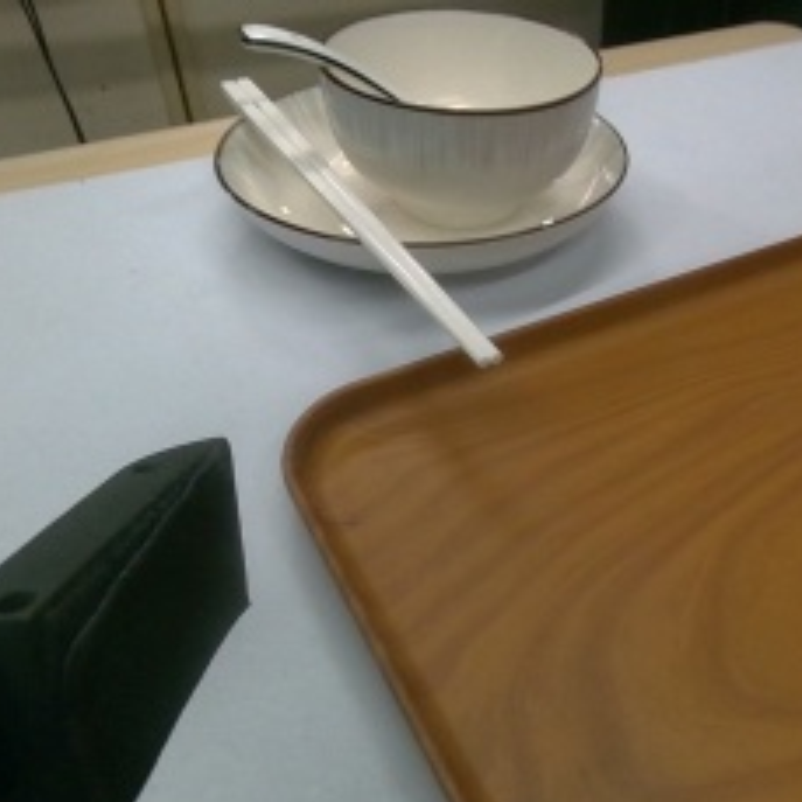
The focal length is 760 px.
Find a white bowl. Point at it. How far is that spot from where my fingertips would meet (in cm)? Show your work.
Where the fingertips would meet: pixel (567, 463), depth ≈ 11.2 cm
White bowl: pixel (464, 148), depth ≈ 27.6 cm
Forward = object depth − fingertip depth = 27.6 − 11.2 = 16.4 cm
Right of the fingertips ≈ -2.2 cm
Down from the fingertips ≈ -10.5 cm
Straight-line distance = √(forward² + right² + down²) = √(16.4² + (-2.2)² + (-10.5)²) = 19.6 cm
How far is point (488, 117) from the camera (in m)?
0.267
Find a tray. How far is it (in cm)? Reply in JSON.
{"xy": [607, 513], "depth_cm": 21.9}
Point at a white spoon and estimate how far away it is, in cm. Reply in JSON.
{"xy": [267, 40], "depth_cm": 27.2}
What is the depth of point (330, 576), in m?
0.206
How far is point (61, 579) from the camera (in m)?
0.062
